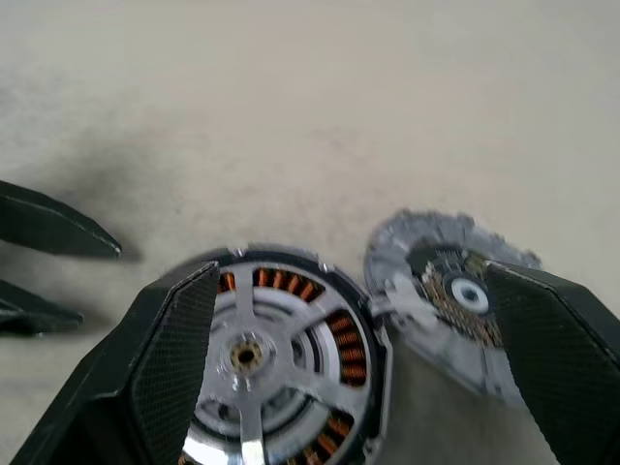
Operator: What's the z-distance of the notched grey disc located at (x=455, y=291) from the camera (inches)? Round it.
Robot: 6 in
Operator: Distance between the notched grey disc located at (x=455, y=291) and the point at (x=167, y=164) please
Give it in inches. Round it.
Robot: 6 in
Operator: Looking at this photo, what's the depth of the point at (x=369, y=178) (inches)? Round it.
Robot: 8 in
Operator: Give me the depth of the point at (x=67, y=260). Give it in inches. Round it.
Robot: 7 in
